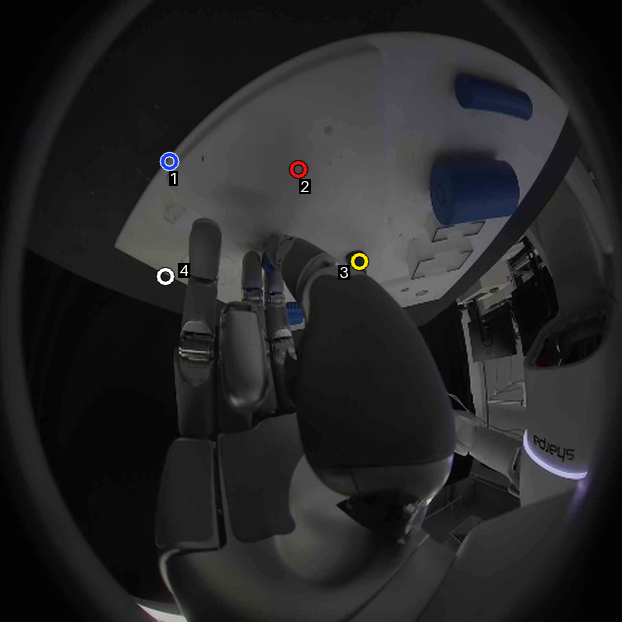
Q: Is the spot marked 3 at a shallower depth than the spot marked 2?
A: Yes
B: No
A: B: No
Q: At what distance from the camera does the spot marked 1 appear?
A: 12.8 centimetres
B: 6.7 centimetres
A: B: 6.7 centimetres
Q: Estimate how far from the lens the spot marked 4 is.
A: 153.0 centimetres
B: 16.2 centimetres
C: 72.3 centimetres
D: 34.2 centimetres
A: B: 16.2 centimetres
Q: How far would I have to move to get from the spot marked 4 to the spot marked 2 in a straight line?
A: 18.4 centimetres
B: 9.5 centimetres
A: A: 18.4 centimetres
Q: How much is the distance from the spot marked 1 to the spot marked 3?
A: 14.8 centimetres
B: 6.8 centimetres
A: A: 14.8 centimetres
